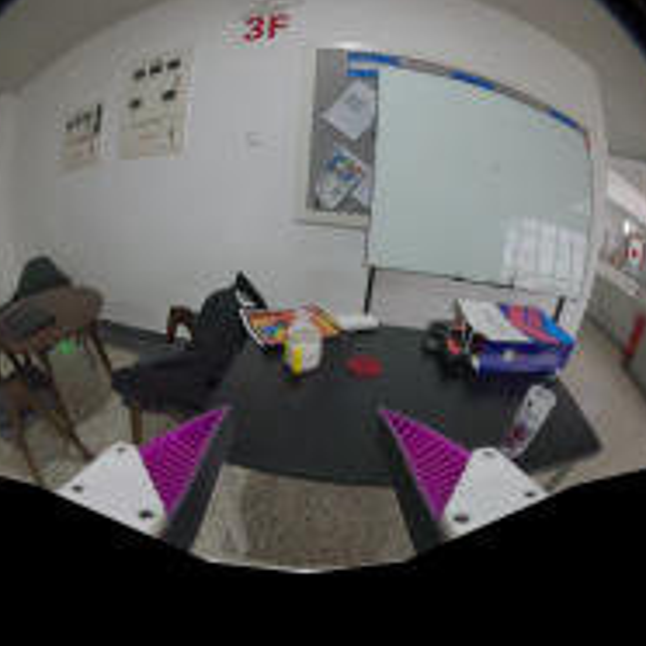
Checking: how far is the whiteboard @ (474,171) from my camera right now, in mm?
1030
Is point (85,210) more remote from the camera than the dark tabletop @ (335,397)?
yes
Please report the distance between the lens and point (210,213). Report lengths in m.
1.60
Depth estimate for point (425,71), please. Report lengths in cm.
111
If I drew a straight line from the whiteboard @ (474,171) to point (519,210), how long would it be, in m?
0.27
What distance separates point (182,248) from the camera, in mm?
1719
